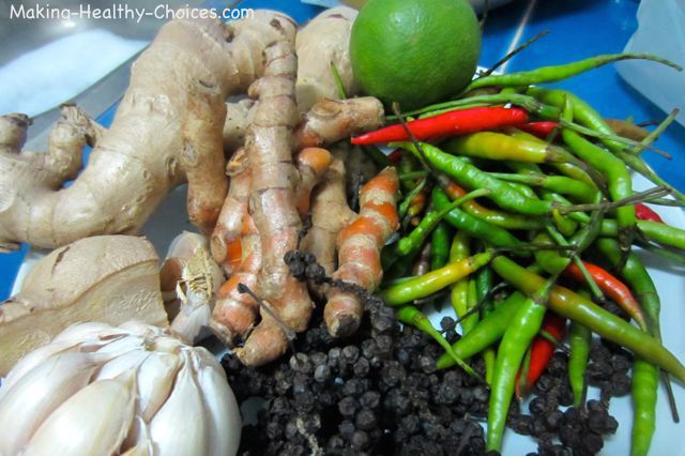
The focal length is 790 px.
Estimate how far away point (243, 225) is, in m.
0.248
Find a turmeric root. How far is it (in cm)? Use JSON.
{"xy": [274, 204], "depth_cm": 23.2}
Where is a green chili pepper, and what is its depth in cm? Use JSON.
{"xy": [560, 72], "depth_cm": 27.0}
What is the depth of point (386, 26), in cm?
25.7
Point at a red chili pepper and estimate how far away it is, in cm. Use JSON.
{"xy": [446, 124], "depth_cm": 26.1}
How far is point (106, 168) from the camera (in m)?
0.254
